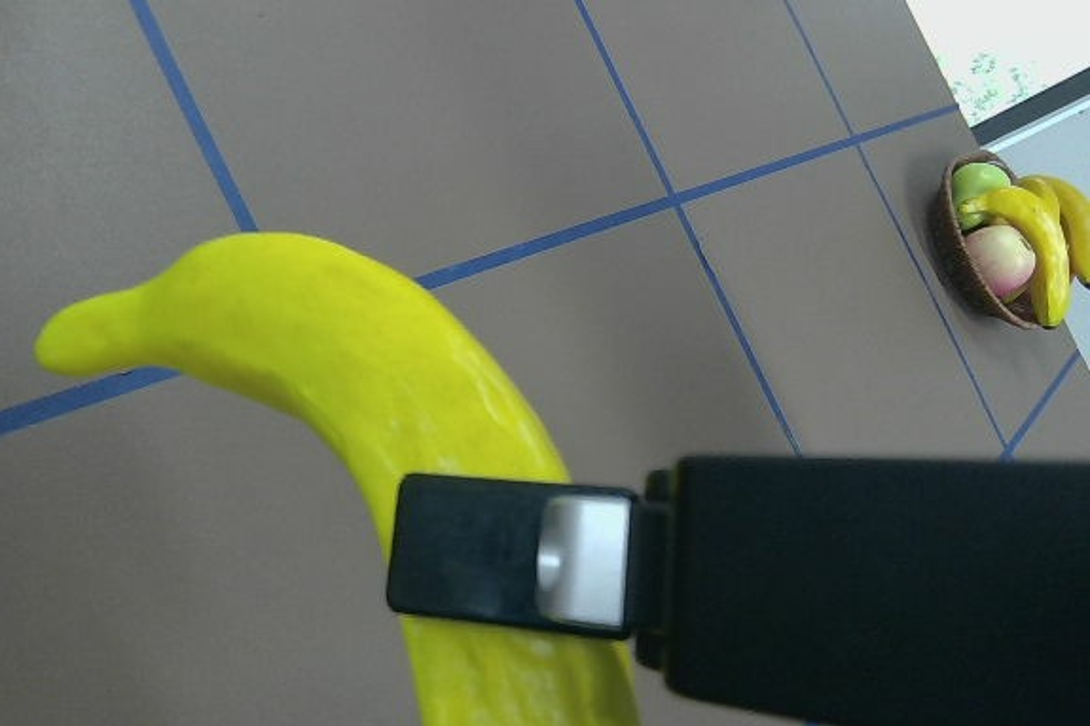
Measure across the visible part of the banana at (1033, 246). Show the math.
Real size ≈ 16.1 cm
Opposite edges: (995, 190), (1070, 300)
Size in the image = √((1070 − 995)² + (300 − 190)²) = 133 px
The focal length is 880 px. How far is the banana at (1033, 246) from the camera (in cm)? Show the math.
Depth = focal length × real size / size in the image = 880 × 16.1 / 133 = 106.5 cm
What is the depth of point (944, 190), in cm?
104.2
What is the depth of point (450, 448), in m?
0.149
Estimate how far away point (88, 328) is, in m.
0.195
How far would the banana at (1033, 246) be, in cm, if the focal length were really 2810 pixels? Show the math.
Depth = focal length × real size / size in the image = 2810 × 16.1 / 133 = 340.2 cm
